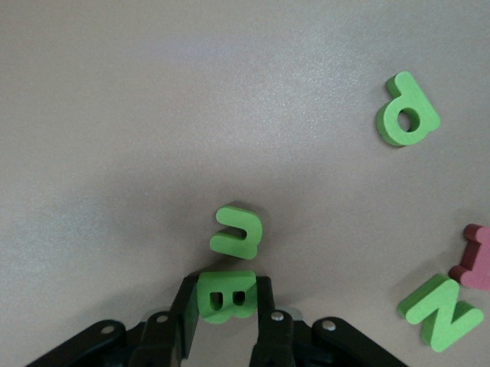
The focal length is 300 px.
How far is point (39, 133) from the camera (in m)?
0.148
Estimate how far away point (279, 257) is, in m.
0.154
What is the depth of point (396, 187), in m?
0.151
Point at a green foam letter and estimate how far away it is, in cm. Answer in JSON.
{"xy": [410, 101], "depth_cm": 13.9}
